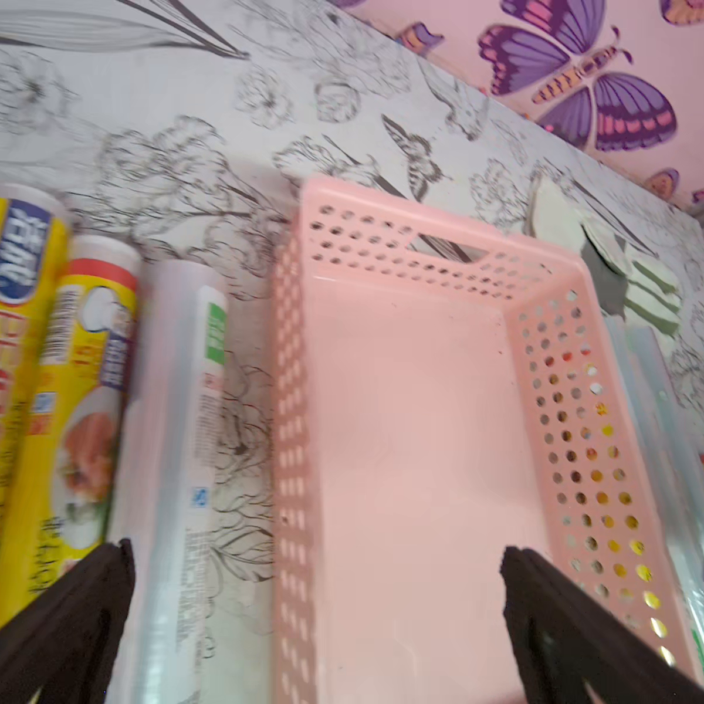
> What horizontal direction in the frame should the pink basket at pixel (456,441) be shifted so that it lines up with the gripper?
left
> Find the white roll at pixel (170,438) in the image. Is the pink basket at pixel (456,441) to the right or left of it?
right
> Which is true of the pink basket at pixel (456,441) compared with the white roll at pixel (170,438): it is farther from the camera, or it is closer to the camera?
farther
